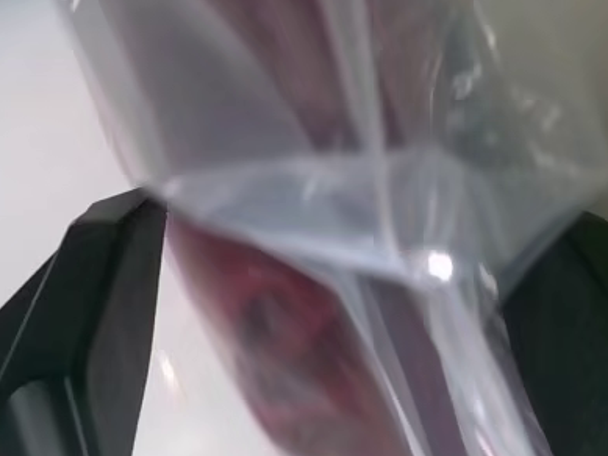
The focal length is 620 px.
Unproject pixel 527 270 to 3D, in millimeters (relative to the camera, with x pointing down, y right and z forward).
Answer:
(6, 30, 85)

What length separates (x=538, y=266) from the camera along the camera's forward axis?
0.082m

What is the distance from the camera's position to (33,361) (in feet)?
0.200

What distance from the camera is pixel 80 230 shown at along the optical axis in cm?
7.8

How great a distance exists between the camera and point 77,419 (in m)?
0.069

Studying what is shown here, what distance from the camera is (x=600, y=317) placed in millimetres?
72

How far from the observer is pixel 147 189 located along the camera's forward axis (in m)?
0.088

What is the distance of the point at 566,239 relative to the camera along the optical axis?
78 mm

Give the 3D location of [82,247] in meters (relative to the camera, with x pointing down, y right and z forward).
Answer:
(0.002, -0.027, 0.073)

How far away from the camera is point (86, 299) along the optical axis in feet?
0.219

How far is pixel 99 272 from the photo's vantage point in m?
0.071
